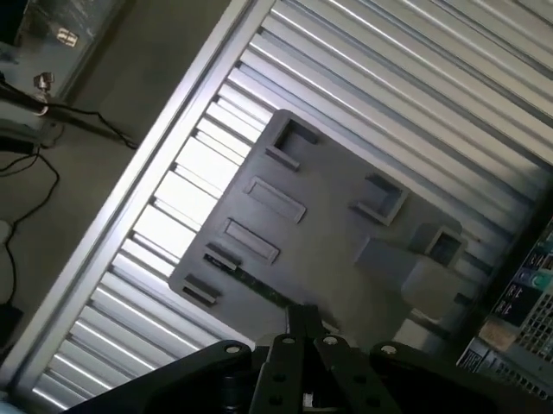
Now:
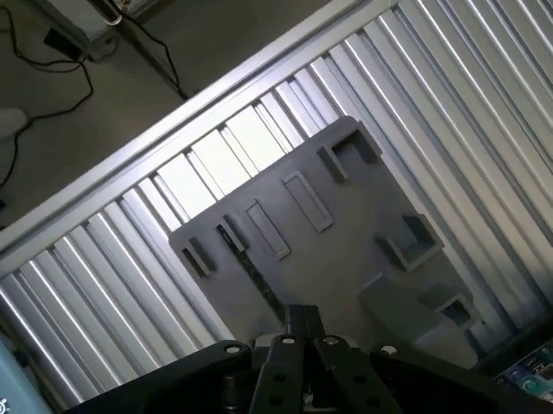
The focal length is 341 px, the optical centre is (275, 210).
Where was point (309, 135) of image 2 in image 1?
[254, 141]
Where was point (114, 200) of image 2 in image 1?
[106, 270]
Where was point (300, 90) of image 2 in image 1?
[229, 105]
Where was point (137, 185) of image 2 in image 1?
[121, 248]
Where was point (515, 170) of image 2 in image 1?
[450, 94]
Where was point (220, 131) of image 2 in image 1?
[174, 170]
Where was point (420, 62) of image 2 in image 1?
[325, 35]
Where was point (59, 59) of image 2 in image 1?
[15, 160]
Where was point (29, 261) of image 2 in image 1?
[54, 356]
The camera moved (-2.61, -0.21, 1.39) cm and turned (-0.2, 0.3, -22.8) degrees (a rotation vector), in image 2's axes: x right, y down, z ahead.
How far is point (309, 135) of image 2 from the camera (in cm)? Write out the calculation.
In image 1: (254, 141)
Lens distortion: small
With the camera's turn undone = (254, 141) rotated by (0.2, -0.3, 22.8) degrees = (281, 137)
Disparity in x = 281 - 309 = -28 px
Pixels from centre = 281 - 275 = 6 px
Depth = (focal length * move right - pixels from centre * move ahead) / disparity = (341 * (-2.61) - 6 * 1.39) / (-28) = (-890.01 - 8.34) / (-28) = -898.35 / (-28) = 32.1 cm
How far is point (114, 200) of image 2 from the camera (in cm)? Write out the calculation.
In image 1: (106, 270)
Lens distortion: small
With the camera's turn undone = (106, 270) rotated by (0.2, -0.3, 22.8) degrees = (94, 198)
Disparity in x = 94 - 114 = -20 px
Pixels from centre = 94 - 275 = -181 px
Depth = (focal length * move right - pixels from centre * move ahead) / disparity = (341 * (-2.61) - (-181) * 1.39) / (-20) = (-890.01 - (-251.59)) / (-20) = -638.42 / (-20) = 31.9 cm
